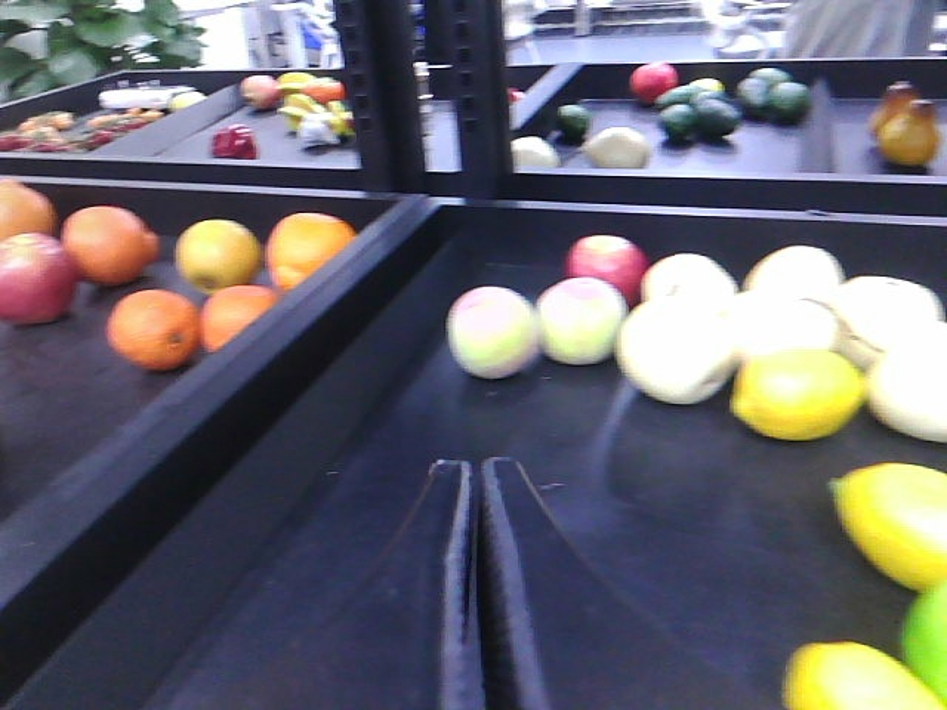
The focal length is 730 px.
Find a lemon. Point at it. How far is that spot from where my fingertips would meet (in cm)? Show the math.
Where the fingertips would meet: pixel (470, 514), depth ~ 12.0 cm
Lemon: pixel (793, 395), depth ~ 50.8 cm
Forward = object depth - fingertip depth = 50.8 - 12.0 = 38.8 cm
Right of the fingertips ~ 22.3 cm
Down from the fingertips ~ 1.4 cm
Distance = sqrt(forward**2 + right**2 + down**2) = sqrt(38.8**2 + 22.3**2 + 1.4**2) = 44.8 cm
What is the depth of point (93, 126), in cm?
163.1
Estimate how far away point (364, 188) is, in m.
0.914
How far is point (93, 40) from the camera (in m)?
2.464
